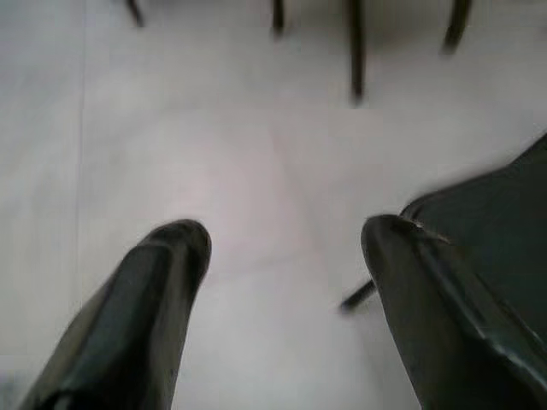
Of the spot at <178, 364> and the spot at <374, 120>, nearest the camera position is the spot at <178, 364>.
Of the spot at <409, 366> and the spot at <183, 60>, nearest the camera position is the spot at <409, 366>.
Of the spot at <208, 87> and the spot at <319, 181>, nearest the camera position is the spot at <319, 181>.
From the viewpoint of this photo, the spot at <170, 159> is 33.7 inches away.
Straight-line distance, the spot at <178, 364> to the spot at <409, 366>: 2.1 inches.
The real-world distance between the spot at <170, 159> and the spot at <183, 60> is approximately 14.9 inches.
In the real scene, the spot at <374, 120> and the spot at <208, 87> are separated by 17.9 inches, point to point.
